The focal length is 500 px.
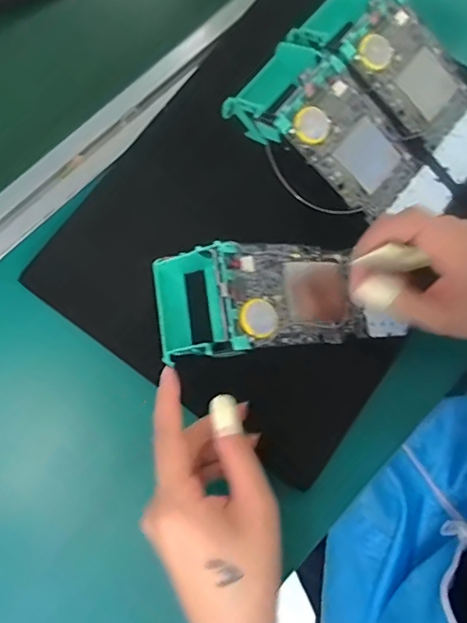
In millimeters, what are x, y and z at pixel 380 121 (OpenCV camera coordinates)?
(105, -136, 357)

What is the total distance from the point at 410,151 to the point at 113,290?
25.6cm

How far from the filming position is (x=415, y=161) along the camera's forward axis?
1.203 ft

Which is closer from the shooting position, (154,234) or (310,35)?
(310,35)

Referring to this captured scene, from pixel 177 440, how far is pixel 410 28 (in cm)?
33.2

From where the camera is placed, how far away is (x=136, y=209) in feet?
1.331

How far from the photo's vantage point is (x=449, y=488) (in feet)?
1.294

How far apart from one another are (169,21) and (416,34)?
33.5 centimetres

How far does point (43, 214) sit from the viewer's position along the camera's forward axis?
0.384 m

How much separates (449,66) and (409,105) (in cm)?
4.9

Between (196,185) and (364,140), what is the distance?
5.33 inches

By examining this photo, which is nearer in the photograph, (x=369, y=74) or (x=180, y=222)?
(x=369, y=74)

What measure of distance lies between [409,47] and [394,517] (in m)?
0.352

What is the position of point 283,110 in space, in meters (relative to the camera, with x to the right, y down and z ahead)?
(0.033, -0.134, 0.334)

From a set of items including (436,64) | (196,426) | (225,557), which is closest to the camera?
(225,557)

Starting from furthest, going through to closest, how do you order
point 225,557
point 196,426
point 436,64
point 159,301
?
point 436,64 > point 159,301 > point 196,426 > point 225,557

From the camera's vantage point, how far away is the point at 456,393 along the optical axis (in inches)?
17.80

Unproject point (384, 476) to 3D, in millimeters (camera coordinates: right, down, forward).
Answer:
(121, 132, 401)

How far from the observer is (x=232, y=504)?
25.9 cm

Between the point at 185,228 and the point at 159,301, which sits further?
the point at 185,228

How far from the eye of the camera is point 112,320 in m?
0.419

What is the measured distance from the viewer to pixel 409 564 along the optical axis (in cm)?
35.6

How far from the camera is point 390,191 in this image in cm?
36.3
